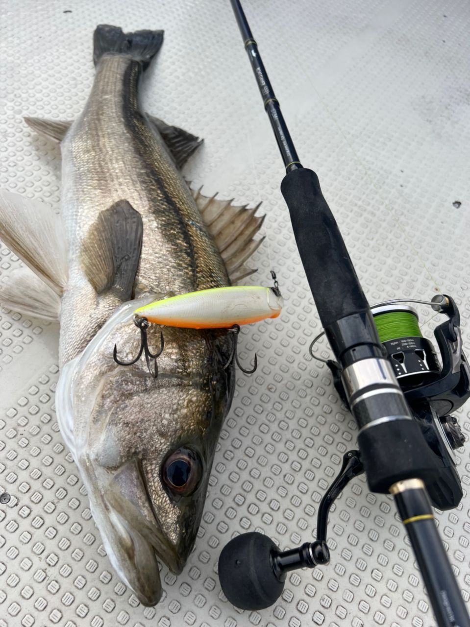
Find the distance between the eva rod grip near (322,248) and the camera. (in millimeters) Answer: Looks like 413 millimeters.
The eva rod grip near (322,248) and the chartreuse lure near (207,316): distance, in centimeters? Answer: Best guess: 8 centimeters.
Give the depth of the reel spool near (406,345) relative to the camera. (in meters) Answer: Depth: 0.47 meters.
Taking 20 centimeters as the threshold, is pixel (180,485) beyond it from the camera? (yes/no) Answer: Yes.
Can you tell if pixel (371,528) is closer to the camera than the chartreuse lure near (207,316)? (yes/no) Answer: No.
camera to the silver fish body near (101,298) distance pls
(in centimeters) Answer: 47 centimeters from the camera.
